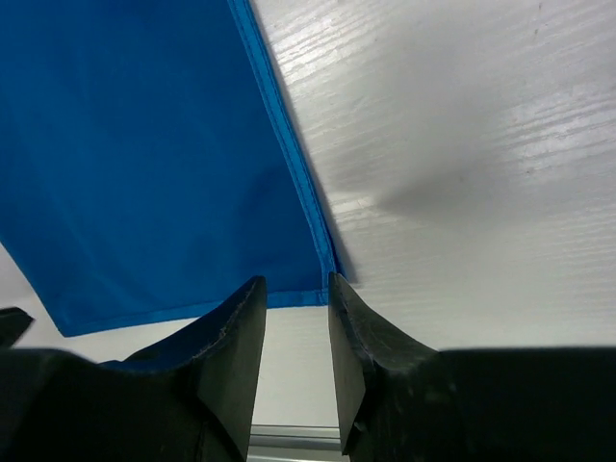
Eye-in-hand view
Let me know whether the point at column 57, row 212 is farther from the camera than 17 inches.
Nope

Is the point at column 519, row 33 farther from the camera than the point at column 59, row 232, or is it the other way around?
Of the two, the point at column 519, row 33 and the point at column 59, row 232, the farther is the point at column 59, row 232.

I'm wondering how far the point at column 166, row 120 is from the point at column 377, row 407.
The direct distance between the point at column 377, row 407 and the point at column 166, row 120 works out to 7 inches.

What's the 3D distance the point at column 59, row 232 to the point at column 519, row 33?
The distance separating the point at column 59, row 232 and the point at column 519, row 33 is roughly 11 inches.

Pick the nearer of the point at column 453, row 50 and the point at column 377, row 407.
Out of the point at column 453, row 50 and the point at column 377, row 407, closest to the camera is the point at column 377, row 407.

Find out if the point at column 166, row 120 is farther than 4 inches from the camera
Yep

